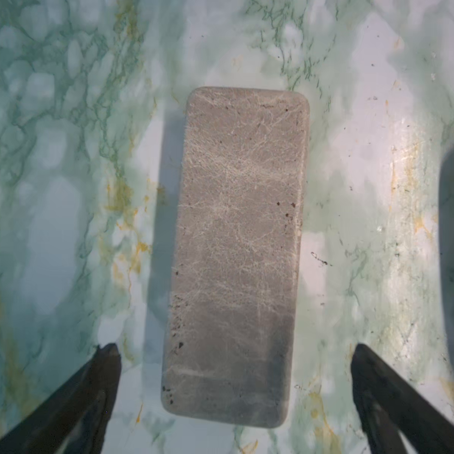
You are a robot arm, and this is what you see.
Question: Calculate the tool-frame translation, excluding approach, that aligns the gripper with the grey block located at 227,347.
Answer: left 2 millimetres, down 28 millimetres

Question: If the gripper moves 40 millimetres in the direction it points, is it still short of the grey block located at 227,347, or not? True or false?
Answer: false

